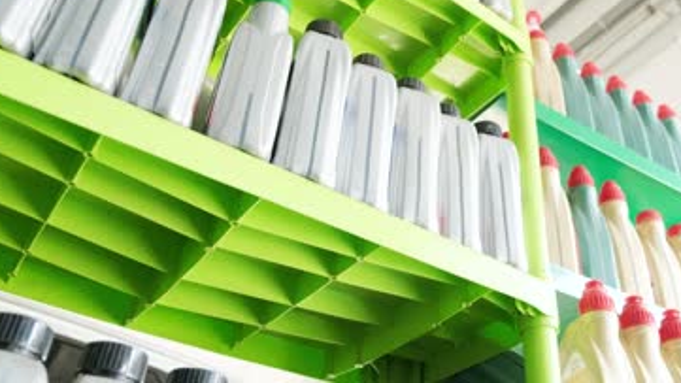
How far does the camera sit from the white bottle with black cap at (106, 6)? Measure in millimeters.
~1522 mm.
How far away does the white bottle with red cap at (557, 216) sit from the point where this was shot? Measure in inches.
~82.4 in.
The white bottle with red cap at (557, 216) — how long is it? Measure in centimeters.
~21.2 cm.
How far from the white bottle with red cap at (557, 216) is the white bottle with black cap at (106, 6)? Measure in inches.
~35.7 in.
